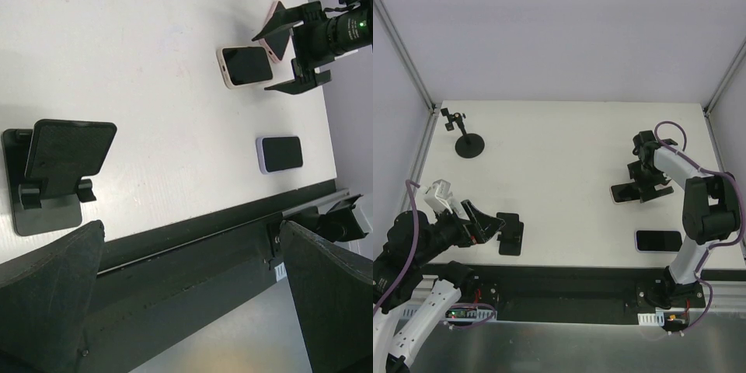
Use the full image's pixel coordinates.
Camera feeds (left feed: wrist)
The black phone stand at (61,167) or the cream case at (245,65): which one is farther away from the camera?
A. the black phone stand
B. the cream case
B
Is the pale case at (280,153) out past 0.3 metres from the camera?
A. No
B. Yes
B
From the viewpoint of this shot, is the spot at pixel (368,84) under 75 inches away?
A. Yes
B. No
A
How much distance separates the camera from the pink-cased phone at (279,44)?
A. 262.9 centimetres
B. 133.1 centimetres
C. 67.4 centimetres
C
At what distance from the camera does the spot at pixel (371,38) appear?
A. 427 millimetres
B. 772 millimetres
A
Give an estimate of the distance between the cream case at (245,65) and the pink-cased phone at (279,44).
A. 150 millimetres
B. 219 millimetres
A
